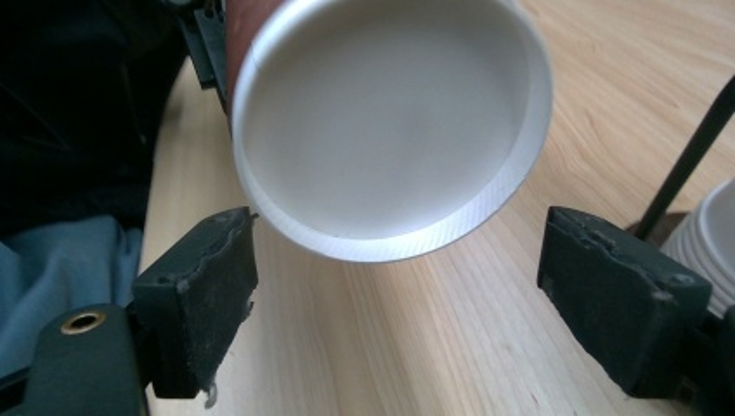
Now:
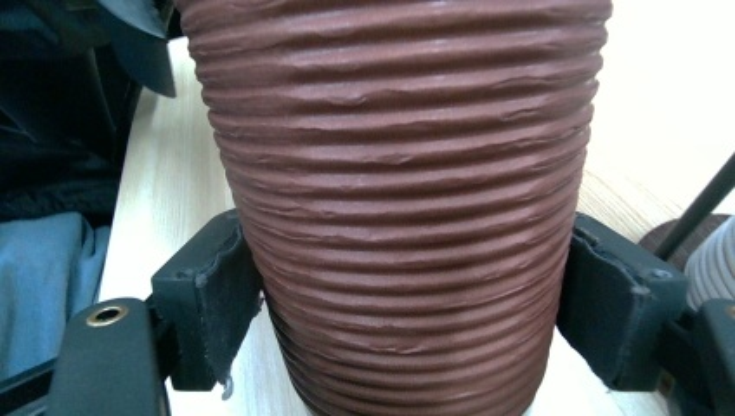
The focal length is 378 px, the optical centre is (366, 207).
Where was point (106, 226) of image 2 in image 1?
[137, 228]
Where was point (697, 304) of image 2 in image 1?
hidden
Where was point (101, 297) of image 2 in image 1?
hidden
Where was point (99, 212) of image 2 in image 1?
[130, 214]
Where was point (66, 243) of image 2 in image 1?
[106, 242]
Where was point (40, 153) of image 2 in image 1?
[77, 162]
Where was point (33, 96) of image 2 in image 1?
[71, 110]
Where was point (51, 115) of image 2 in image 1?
[86, 127]
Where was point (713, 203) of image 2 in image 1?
[679, 187]
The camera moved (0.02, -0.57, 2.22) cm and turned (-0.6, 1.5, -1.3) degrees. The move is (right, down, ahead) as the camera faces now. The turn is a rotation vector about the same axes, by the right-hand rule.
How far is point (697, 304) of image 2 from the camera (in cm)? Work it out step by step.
Match in image 1: hidden, so can't triangulate
Depth by eye ≈ 15.7 cm
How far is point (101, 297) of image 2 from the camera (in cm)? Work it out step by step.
Match in image 1: hidden, so can't triangulate
Depth by eye ≈ 22.3 cm
